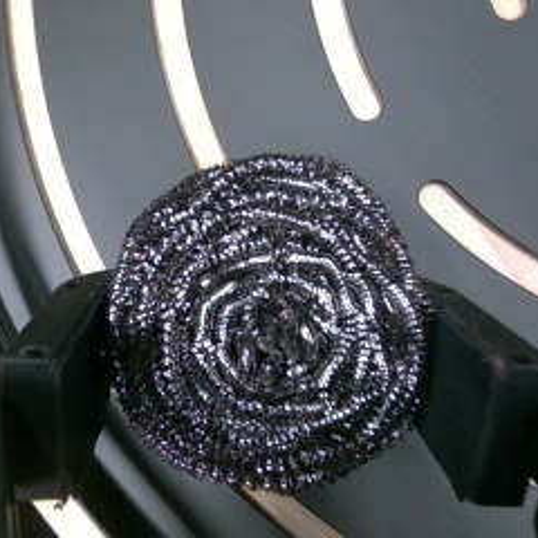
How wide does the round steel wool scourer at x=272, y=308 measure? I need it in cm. 4.6
